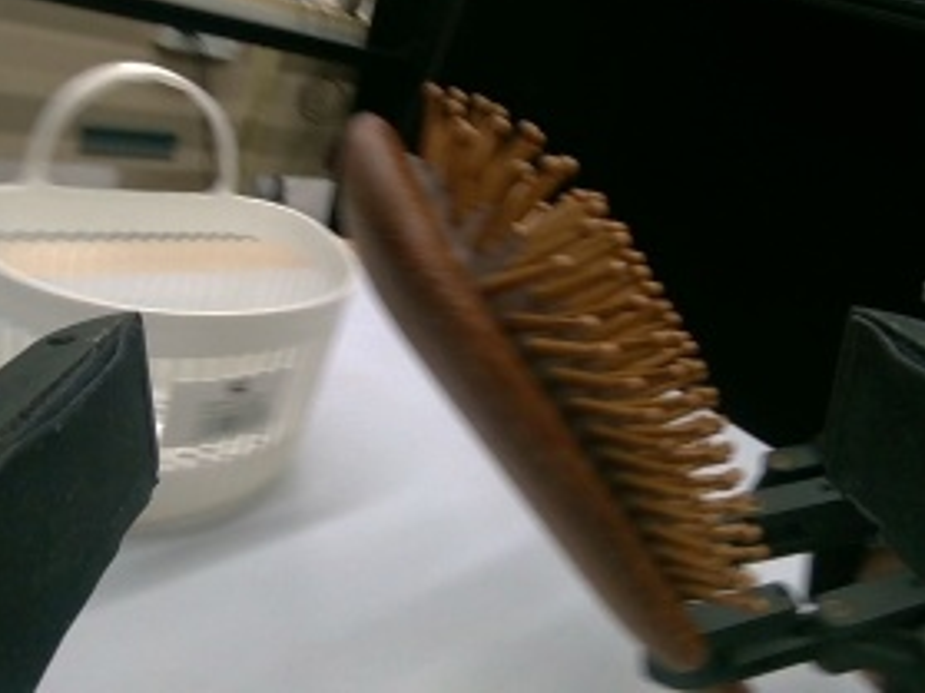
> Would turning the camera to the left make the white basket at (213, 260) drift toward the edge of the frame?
no
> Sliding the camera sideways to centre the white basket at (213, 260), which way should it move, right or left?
left
